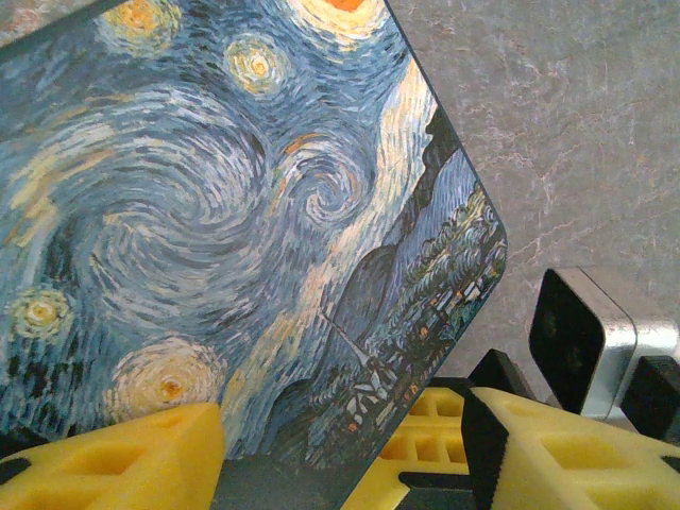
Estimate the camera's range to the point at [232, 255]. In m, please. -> That's 0.096 m.
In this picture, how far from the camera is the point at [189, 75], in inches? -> That's 3.5 in.
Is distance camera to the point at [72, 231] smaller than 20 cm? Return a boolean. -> True
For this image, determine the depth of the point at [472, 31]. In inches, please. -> 9.8 in from the camera.
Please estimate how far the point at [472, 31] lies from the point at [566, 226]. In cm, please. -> Just about 15.8 cm.
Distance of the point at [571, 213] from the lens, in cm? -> Somewhere near 31.4 cm.
